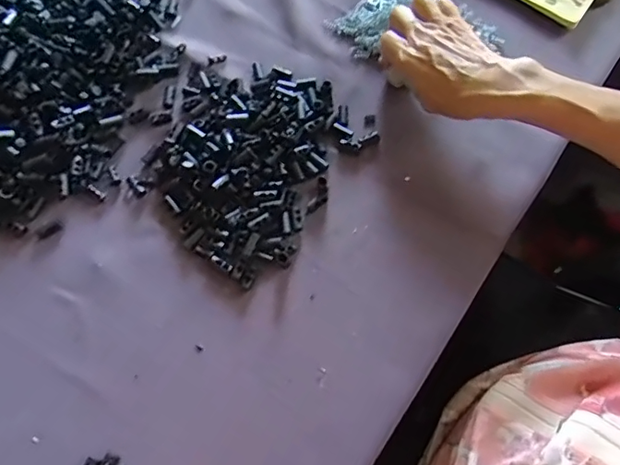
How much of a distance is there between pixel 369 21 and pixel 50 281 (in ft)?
1.140

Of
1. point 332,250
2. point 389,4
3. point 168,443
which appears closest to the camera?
point 168,443

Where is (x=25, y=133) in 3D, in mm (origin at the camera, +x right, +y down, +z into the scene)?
(-221, -79, 430)

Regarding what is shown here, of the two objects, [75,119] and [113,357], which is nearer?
[113,357]

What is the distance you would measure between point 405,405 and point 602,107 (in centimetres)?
25.8

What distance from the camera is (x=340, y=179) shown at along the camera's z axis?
0.434 m

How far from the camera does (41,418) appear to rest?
39.2 cm

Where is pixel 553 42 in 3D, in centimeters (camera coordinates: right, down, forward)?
(24.5, -19.1, 49.3)

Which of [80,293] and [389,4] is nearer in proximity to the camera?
[80,293]

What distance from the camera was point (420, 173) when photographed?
435 millimetres

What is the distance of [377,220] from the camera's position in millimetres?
426

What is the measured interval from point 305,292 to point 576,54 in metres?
0.374

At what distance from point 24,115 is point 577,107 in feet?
1.395

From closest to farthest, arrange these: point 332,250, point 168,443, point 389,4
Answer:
point 168,443 → point 332,250 → point 389,4

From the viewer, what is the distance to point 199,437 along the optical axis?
15.03 inches

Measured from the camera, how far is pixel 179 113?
1.505ft

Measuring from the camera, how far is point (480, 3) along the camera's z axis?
1.617 feet

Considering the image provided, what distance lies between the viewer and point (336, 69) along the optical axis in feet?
1.553

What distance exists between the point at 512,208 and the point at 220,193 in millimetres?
237

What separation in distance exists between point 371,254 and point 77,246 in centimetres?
22.7

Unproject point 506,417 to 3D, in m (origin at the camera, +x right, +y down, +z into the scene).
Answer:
(0.143, 0.133, 0.380)

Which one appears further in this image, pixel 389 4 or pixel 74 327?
pixel 389 4

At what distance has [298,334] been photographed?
1.299 ft
